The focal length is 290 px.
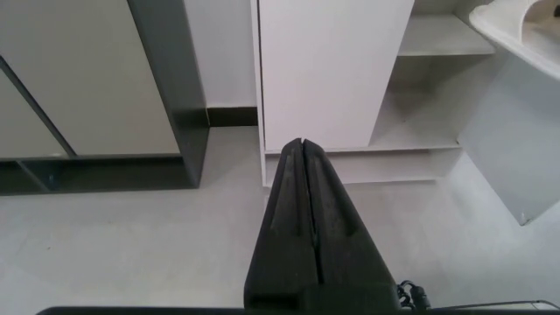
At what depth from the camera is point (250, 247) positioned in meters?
0.729

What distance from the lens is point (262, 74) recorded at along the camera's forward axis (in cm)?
58.0

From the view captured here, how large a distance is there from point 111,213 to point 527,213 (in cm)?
104.5

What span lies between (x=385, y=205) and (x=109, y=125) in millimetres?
738

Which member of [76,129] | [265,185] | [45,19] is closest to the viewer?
[45,19]

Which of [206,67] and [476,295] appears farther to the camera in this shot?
[206,67]

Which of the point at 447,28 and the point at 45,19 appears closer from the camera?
the point at 45,19

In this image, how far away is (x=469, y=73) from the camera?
2.337 ft

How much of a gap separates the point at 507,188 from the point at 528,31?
16.69 inches

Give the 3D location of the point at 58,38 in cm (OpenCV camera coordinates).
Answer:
(-39.4, -22.0, 50.8)

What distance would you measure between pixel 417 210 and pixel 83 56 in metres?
0.871

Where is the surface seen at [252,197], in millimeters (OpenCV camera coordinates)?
(-77, 104, 831)

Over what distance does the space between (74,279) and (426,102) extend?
1.052m

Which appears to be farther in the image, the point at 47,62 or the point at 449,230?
the point at 449,230

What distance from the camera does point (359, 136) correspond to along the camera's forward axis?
2.353 feet

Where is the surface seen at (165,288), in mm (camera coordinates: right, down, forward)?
(-264, 295, 663)

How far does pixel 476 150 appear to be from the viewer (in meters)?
0.720

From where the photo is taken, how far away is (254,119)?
1018mm

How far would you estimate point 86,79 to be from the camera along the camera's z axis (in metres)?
0.566

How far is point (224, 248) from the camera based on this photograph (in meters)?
0.727

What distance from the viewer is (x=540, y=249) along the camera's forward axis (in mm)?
733

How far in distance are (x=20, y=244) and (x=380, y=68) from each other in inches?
38.20

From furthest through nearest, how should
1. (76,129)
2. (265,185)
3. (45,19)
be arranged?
(265,185), (76,129), (45,19)
